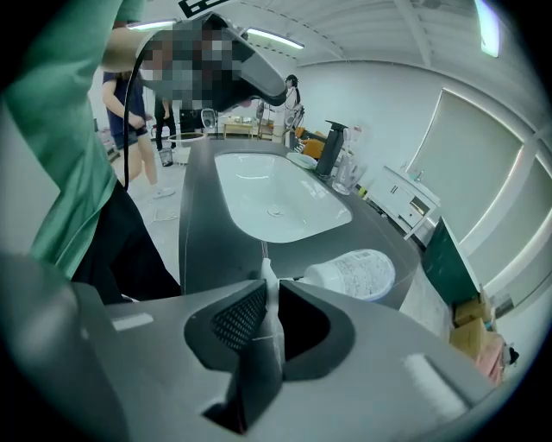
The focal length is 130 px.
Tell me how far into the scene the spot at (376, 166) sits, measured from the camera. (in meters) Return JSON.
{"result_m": 2.0}
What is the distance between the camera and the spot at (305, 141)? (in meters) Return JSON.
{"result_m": 2.7}
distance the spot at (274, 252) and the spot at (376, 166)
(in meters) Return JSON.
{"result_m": 2.8}
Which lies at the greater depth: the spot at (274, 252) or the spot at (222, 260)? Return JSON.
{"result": "spot at (274, 252)"}
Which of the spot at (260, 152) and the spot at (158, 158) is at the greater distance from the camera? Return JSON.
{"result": "spot at (158, 158)"}
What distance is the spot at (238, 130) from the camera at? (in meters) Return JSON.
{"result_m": 3.8}
